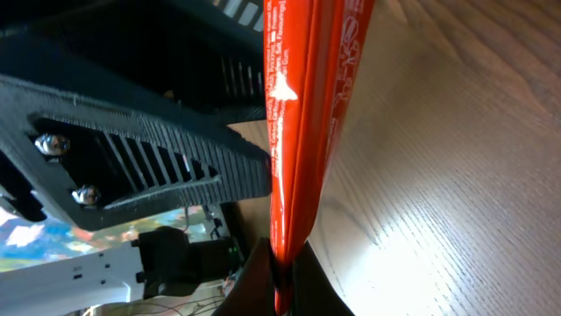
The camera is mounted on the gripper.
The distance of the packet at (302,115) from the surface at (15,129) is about 3.0 inches.
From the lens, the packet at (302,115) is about 2.5 inches away.
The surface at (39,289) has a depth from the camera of 11.8 inches.
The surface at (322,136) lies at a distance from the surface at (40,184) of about 3.5 inches.
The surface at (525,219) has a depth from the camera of 8.6 inches.
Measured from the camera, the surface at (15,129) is 2.9 inches away.
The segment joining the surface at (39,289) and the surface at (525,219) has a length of 18.2 inches.
